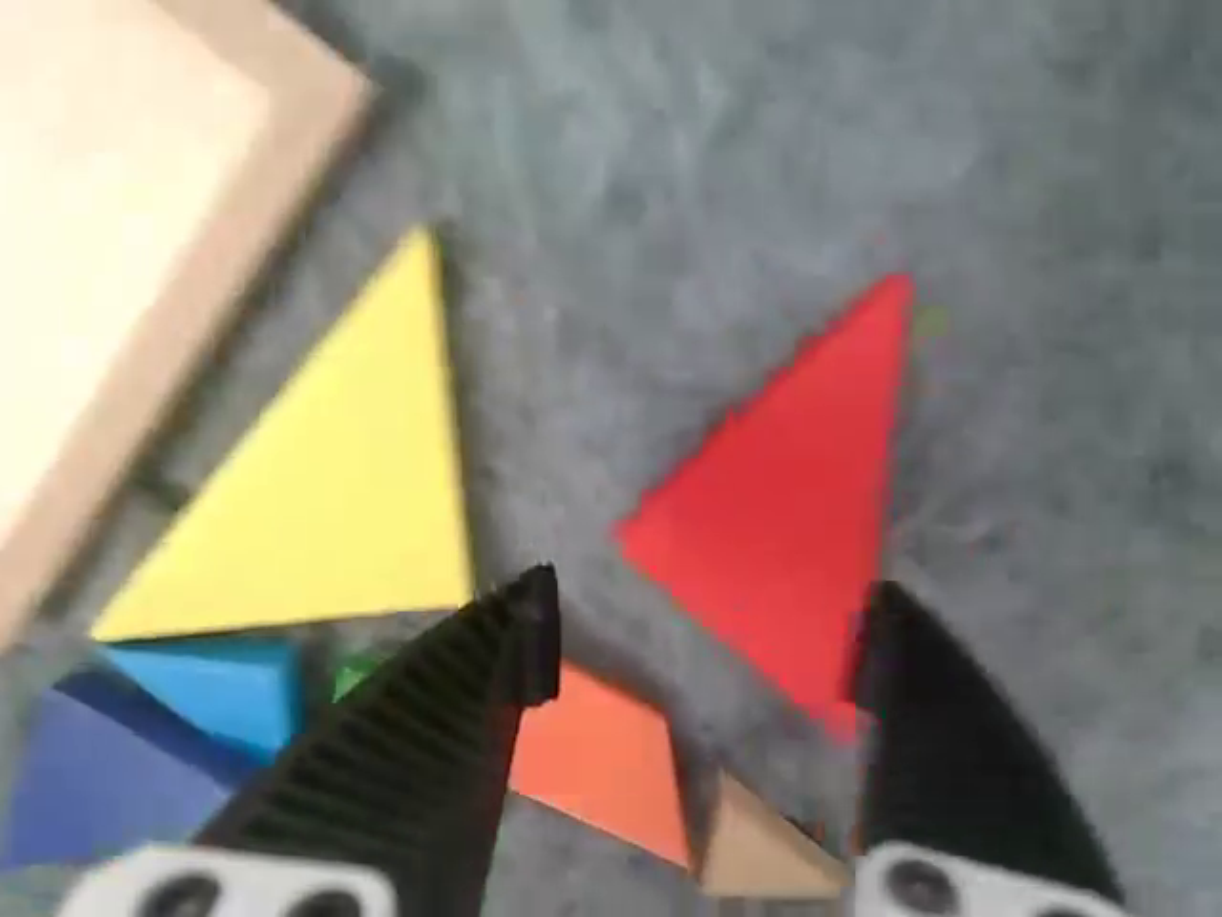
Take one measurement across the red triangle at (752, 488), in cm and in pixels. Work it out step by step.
Physical size ≈ 4.1 cm
Endpoints: (671, 477), (885, 508)
Size in the image = √((885 - 671)² + (508 - 477)²) = 216 px
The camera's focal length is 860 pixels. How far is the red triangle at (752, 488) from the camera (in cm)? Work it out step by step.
Distance = focal length × physical size / size in the image = 860 × 4.1 / 216 = 16.3 cm
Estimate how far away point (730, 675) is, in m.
0.180
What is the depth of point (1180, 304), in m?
0.160
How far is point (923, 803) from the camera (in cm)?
8.3
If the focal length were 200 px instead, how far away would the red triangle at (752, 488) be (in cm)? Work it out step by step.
Distance = focal length × physical size / size in the image = 200 × 4.1 / 216 = 3.8 cm
